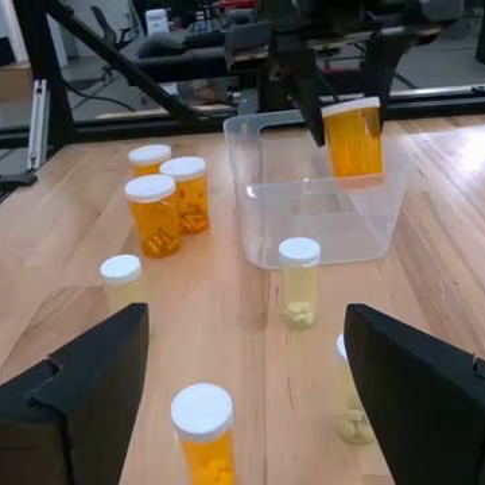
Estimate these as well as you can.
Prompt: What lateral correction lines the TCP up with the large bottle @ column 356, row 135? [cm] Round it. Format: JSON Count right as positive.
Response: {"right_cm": 10}

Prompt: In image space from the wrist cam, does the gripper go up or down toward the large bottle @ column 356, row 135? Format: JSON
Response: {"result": "up"}

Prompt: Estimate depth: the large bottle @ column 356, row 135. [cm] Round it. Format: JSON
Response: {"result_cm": 34}

